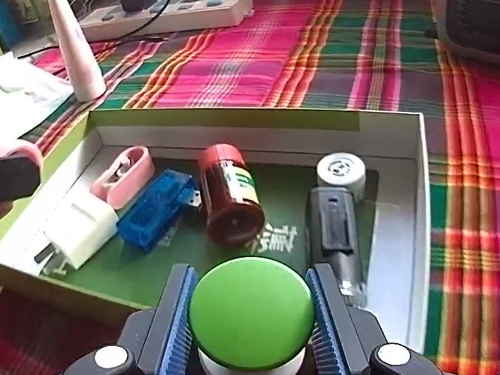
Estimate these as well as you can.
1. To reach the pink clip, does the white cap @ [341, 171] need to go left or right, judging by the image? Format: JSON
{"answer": "left"}
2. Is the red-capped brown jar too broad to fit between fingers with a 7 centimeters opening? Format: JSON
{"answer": false}
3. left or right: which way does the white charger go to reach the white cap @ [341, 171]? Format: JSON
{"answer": "right"}
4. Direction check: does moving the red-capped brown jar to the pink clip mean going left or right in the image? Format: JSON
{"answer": "left"}
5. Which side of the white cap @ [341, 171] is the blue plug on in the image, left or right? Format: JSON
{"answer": "left"}
